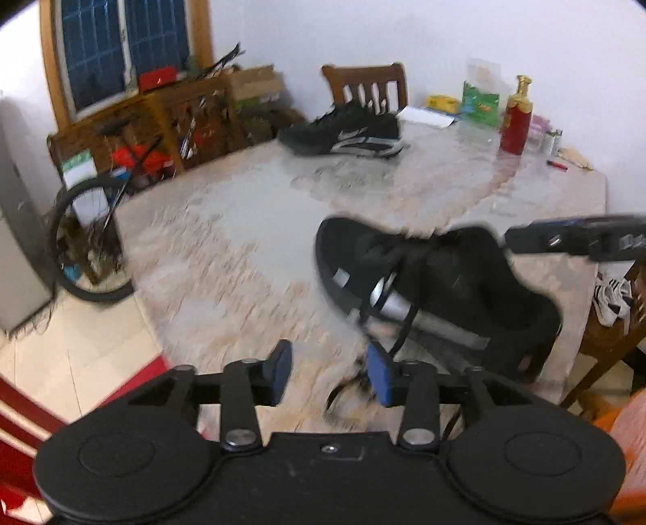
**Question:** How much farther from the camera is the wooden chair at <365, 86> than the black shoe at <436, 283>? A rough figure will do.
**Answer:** ~77 cm

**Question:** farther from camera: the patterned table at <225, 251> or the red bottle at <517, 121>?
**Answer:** the red bottle

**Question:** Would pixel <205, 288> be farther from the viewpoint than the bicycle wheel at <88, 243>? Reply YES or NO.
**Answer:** NO

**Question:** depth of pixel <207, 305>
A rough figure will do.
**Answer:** ~34 cm

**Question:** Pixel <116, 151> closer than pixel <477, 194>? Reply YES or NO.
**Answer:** NO

